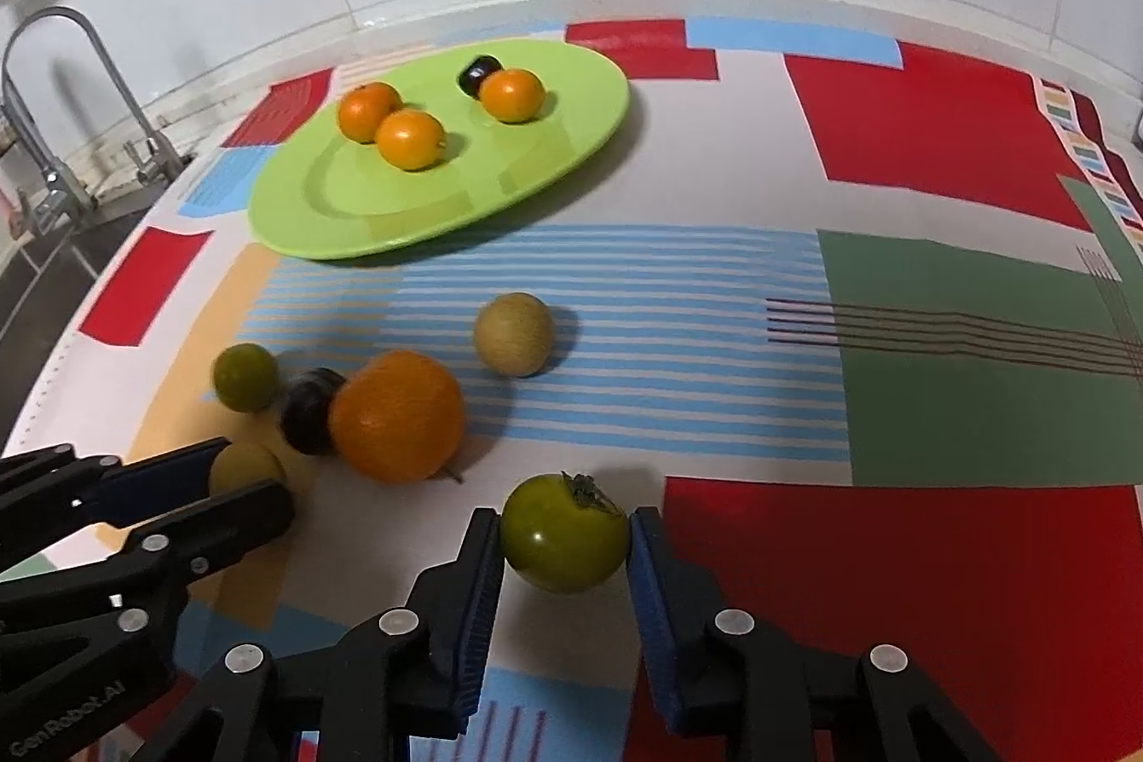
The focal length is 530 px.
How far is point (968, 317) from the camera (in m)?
0.155
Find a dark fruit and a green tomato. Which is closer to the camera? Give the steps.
Dark fruit: at (303, 420), depth ≈ 14.9 cm
Green tomato: at (563, 535), depth ≈ 10.5 cm
Comparison: 10.5 < 14.9
Answer: green tomato
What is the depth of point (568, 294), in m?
0.189
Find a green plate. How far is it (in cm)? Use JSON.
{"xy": [326, 197], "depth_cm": 25.3}
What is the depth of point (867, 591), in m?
0.115
